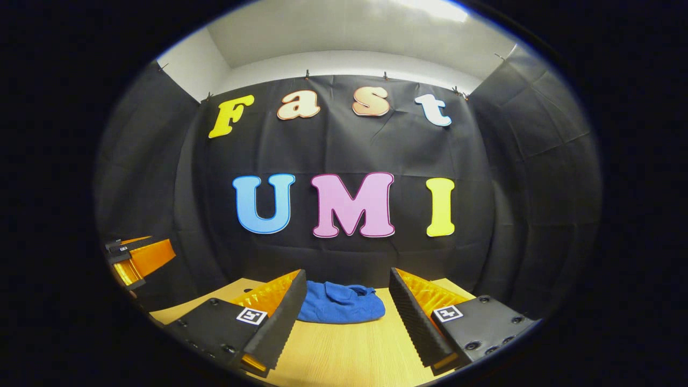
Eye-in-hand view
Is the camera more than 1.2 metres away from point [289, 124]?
no
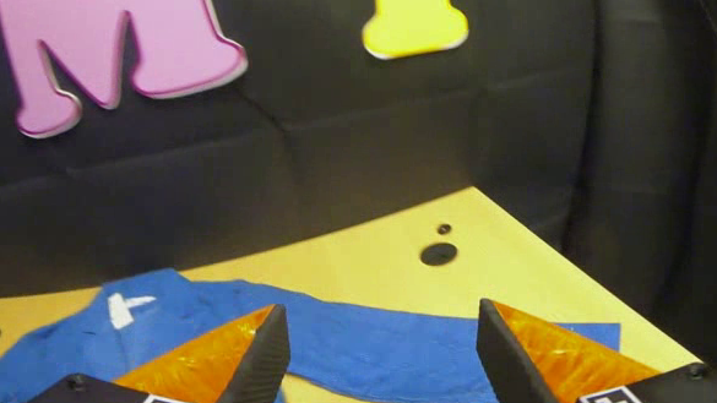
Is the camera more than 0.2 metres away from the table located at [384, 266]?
yes
